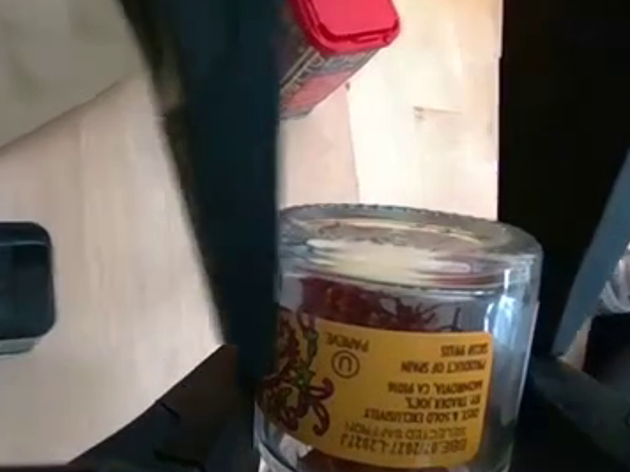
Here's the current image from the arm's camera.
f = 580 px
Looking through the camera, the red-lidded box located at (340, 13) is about 0.225 meters away.
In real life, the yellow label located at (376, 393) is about 0.029 meters long.
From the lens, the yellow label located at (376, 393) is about 0.071 meters away.
